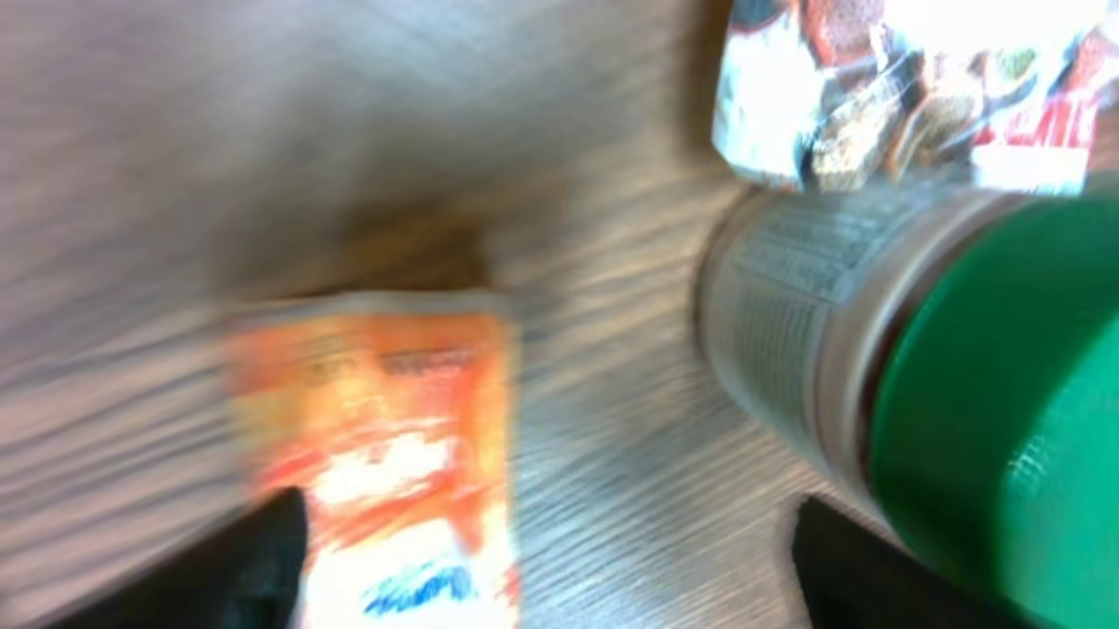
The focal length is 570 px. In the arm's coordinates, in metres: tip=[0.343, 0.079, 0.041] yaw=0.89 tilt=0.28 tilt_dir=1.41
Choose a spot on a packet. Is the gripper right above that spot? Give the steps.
Packet: pixel (371, 369)
Going straight down, the gripper lands at: (506, 396)
Error right in the picture ~ -0.029 m
Error up in the picture ~ 0.019 m
Picture right, in the arm's axes = (cos(yaw), sin(yaw)) = (cos(0.89), sin(0.89)) = (0.629, 0.777)
Picture up, in the arm's axes = (-sin(yaw), cos(yaw)) = (-0.777, 0.629)
Move = error right * picture right + error up * picture up = -0.029 * (0.629, 0.777) + 0.019 * (-0.777, 0.629) = (-0.033, -0.011) m
Target = tip + move = (0.343, 0.079) + (-0.033, -0.011) = (0.310, 0.068) m
Length of the move = sqrt((-0.033)**2 + (-0.011)**2) = 0.035 m
Lined up (within 0.02 m)? 0.035 >= 0.02, so no
